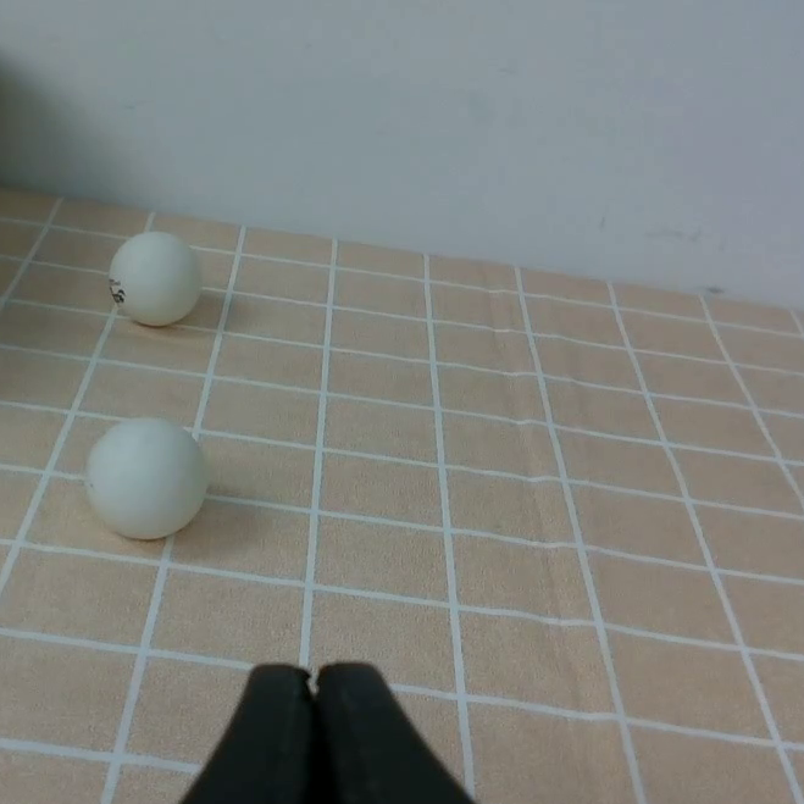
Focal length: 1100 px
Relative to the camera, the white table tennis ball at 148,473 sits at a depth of thirty-five centimetres.
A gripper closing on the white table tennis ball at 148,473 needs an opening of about four centimetres.
